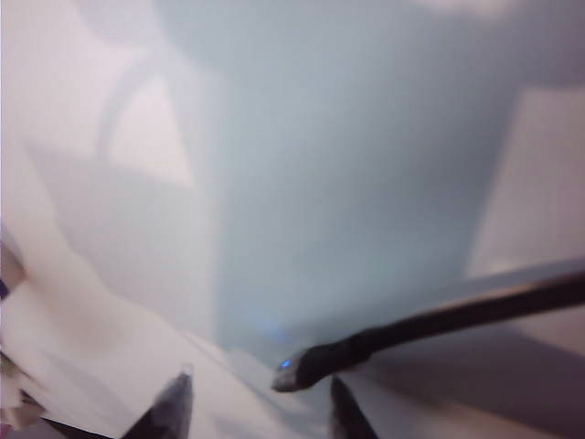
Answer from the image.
the point at (365, 126) depth from viewpoint: 2.4 inches
larger camera distance the point at (277, 194) or the charger plug at pixel (305, 365): The charger plug at pixel (305, 365)
depth of the point at (458, 52): 1.9 inches
the point at (275, 302) vs the point at (209, 178) closest: The point at (209, 178)
depth of the point at (309, 137): 2.7 inches
spatial distance the charger plug at pixel (305, 365) to the point at (277, 194): 1.9 inches
